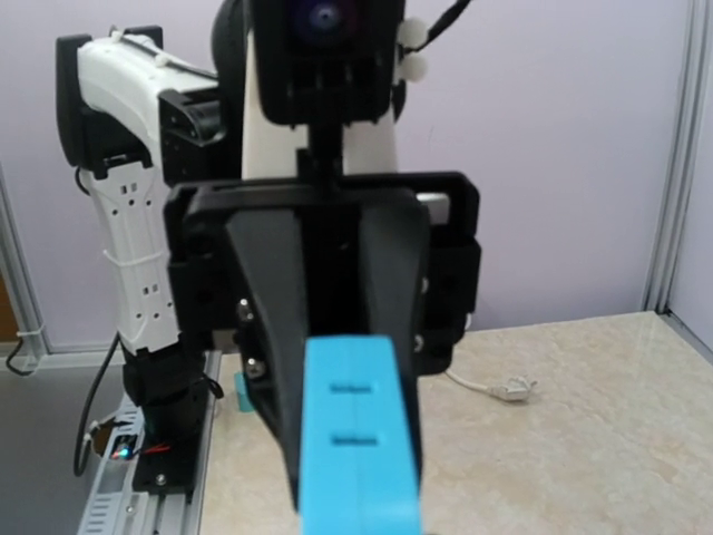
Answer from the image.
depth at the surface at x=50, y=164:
0.724 m
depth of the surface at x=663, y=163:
0.834 m
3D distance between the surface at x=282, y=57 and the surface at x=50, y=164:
0.717 m
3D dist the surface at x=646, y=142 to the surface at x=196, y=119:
0.772 m
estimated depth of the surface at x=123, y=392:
0.742 m
